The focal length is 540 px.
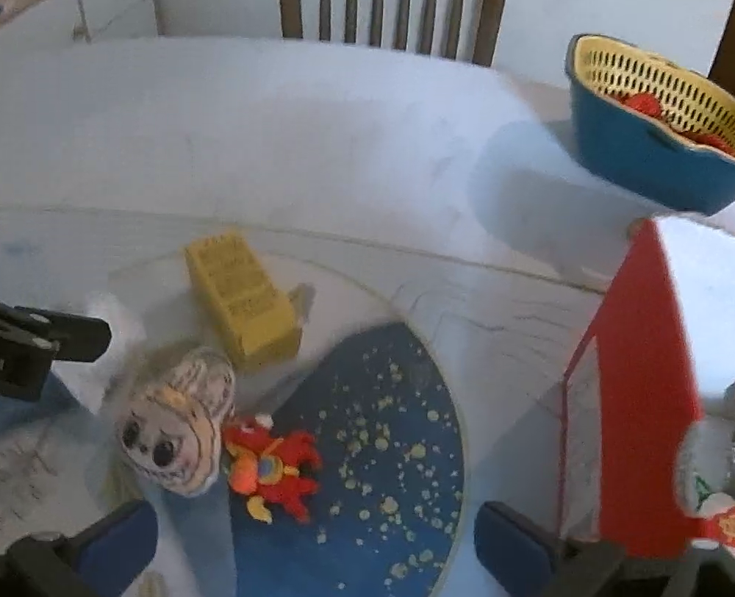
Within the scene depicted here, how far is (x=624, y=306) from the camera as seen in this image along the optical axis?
192 mm

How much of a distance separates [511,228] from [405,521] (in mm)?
196

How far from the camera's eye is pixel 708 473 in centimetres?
21.2

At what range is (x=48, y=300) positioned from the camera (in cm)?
27.3

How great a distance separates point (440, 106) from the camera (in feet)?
1.398

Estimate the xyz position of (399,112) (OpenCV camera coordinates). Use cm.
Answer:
(2.7, -14.7, 41.3)

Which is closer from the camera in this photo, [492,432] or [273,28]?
[492,432]

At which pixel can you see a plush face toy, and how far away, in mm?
(177, 429), 195 mm

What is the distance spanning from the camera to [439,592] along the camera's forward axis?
0.186m

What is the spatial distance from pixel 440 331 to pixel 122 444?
15.8 centimetres

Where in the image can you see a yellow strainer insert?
[675, 123]

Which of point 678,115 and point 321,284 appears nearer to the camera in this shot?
point 321,284

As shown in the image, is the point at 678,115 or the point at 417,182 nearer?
the point at 417,182

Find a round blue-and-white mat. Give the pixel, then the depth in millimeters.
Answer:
(391, 451), 225 millimeters

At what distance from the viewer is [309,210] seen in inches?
12.84

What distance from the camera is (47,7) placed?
0.694 m

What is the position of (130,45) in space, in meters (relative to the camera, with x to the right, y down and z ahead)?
(-0.243, -0.281, 0.506)

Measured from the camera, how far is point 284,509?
20.3 cm

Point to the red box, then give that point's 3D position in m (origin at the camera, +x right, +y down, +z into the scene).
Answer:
(636,408), at (0.089, 0.033, 0.162)

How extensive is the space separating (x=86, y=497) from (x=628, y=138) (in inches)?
14.56

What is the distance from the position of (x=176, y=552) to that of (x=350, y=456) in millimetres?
82
